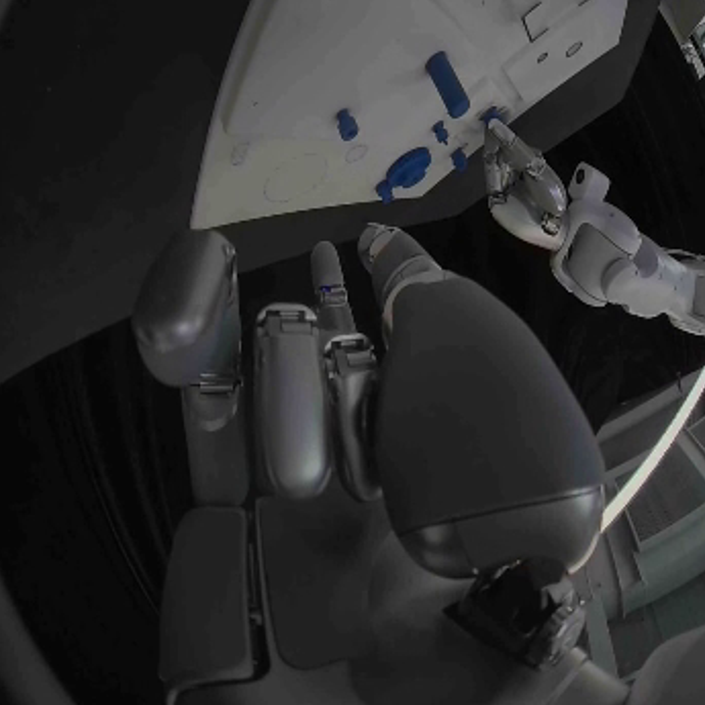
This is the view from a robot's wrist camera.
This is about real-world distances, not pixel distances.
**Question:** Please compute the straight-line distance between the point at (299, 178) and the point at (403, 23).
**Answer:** 15 centimetres

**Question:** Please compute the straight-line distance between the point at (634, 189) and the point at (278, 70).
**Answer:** 173 centimetres

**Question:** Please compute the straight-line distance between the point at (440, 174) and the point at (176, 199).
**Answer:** 38 centimetres

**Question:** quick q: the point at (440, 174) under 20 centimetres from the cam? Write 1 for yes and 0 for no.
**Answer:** 0

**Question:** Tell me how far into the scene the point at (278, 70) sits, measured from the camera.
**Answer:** 11 centimetres

